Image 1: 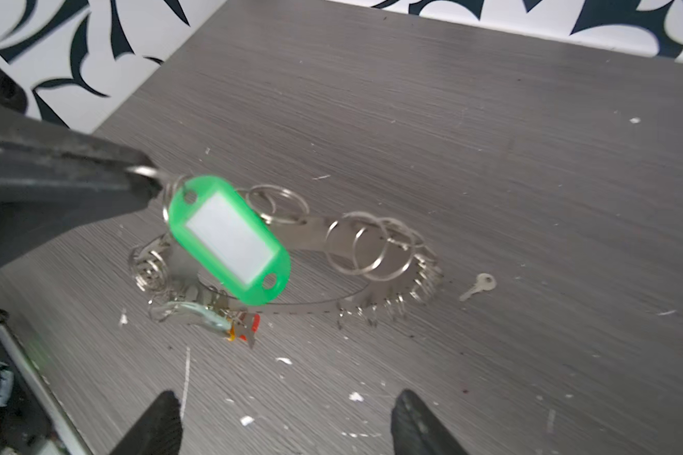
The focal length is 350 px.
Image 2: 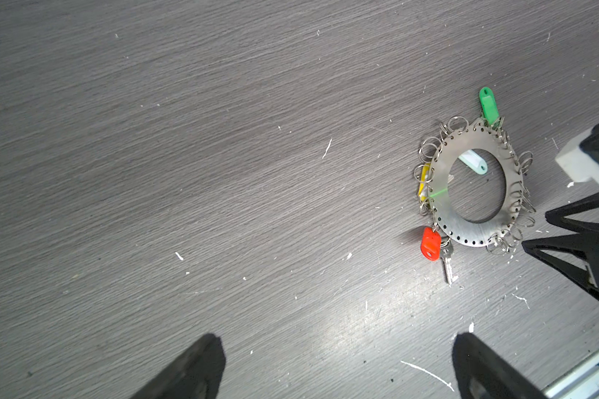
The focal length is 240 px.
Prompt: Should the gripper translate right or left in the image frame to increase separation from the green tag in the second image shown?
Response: left

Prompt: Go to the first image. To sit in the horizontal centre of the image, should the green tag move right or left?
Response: right

